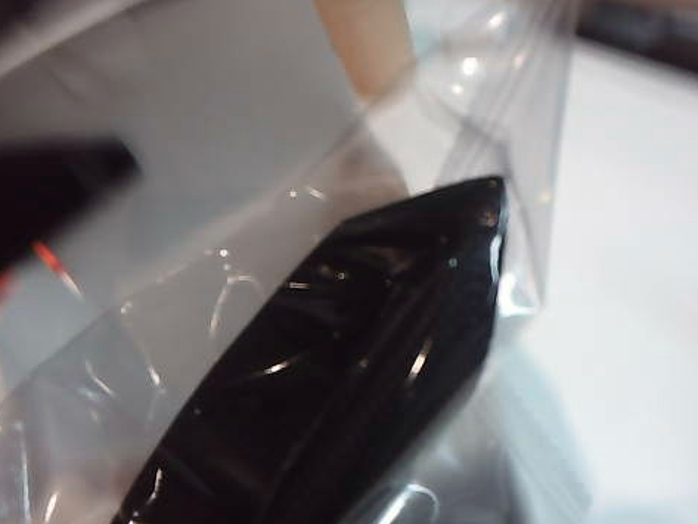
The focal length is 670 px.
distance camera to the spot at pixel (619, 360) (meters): 0.333
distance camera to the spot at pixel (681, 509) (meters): 0.279
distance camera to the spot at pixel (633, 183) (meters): 0.405
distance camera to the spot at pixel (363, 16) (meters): 0.498
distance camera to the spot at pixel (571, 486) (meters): 0.302
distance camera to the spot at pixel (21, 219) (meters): 0.217
